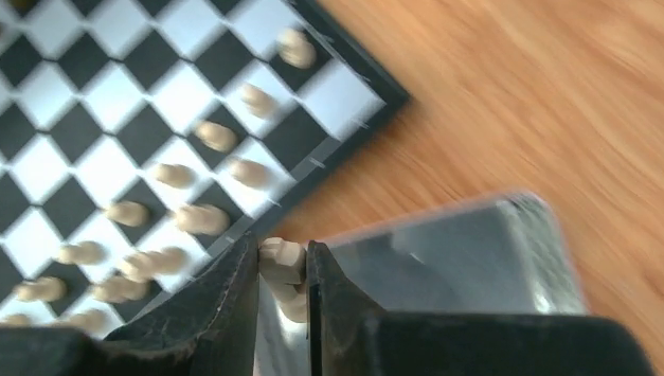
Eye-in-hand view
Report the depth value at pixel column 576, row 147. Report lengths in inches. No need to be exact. 11 inches
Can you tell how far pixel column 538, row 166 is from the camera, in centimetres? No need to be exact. 28 centimetres
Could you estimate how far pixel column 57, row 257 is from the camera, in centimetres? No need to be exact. 29 centimetres
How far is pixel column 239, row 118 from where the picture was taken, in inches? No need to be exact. 11 inches
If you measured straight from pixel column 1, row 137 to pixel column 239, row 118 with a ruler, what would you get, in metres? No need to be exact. 0.17 metres
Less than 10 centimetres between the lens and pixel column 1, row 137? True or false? false
